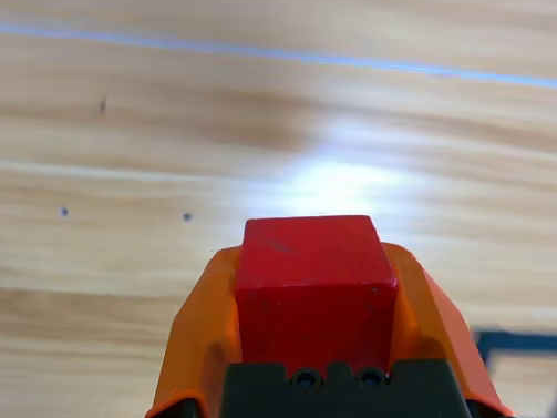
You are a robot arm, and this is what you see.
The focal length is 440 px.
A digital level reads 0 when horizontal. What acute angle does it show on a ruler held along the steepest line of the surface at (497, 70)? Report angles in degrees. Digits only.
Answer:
0
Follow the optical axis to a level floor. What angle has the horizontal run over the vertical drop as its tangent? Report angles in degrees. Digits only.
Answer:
20
